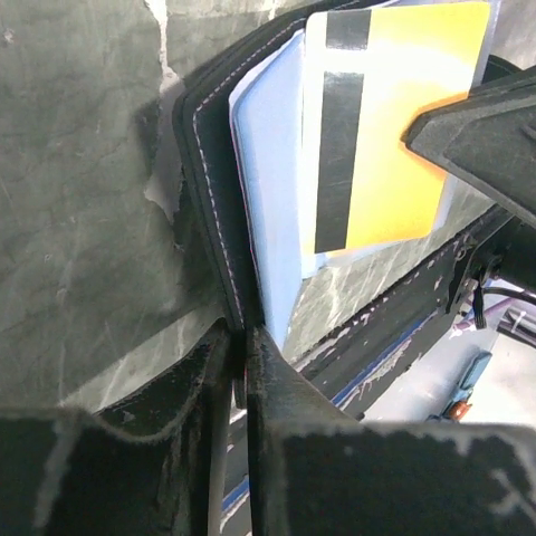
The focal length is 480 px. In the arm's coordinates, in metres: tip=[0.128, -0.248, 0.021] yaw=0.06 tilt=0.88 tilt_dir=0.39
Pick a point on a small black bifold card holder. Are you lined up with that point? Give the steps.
Small black bifold card holder: pixel (204, 190)
Going straight down, the gripper lands at: (200, 302)
Error right in the picture ≈ -0.014 m
Error up in the picture ≈ 0.053 m
Picture right, in the arm's axes = (cos(yaw), sin(yaw)) = (cos(0.06), sin(0.06)) = (0.998, 0.060)
Picture up, in the arm's axes = (-sin(yaw), cos(yaw)) = (-0.060, 0.998)
Move = error right * picture right + error up * picture up = -0.014 * (0.998, 0.060) + 0.053 * (-0.060, 0.998) = (-0.017, 0.052) m
New position = tip + move = (0.128, -0.248) + (-0.017, 0.052) = (0.111, -0.196) m
Length of the move = sqrt((-0.017)^2 + 0.052^2) = 0.055 m
Lined up (within 0.02 m)? 0.055 >= 0.02, so no
